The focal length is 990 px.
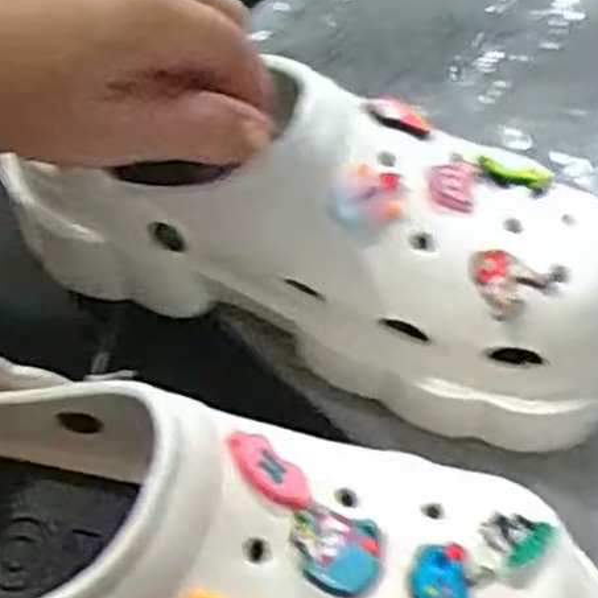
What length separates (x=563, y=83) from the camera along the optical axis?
1.544ft

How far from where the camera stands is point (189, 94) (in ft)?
1.02

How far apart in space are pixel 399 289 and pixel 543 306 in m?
0.05

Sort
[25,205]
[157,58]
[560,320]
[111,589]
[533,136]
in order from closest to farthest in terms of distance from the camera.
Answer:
[111,589] < [157,58] < [560,320] < [25,205] < [533,136]

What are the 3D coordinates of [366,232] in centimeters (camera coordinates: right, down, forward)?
(2.4, -2.3, 34.8)

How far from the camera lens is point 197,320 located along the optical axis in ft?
1.39

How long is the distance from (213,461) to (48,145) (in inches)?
4.33

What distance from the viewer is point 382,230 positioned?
348mm

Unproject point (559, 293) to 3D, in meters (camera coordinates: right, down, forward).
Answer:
(0.090, -0.002, 0.341)

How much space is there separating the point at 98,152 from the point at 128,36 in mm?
38

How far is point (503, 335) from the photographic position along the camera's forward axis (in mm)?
345

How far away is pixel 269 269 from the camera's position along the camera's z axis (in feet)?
1.19

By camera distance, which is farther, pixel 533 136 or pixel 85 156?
pixel 533 136

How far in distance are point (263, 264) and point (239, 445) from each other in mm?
88

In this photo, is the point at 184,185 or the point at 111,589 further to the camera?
the point at 184,185

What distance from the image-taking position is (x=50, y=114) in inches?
11.83

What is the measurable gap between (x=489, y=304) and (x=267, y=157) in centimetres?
9.2

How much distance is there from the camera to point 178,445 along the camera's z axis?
0.948 ft

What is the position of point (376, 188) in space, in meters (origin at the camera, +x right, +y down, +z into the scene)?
(0.027, -0.039, 0.347)

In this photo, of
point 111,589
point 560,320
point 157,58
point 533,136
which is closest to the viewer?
point 111,589

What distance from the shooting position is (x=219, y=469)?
28.8cm

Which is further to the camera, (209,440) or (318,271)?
(318,271)

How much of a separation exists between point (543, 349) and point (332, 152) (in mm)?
101
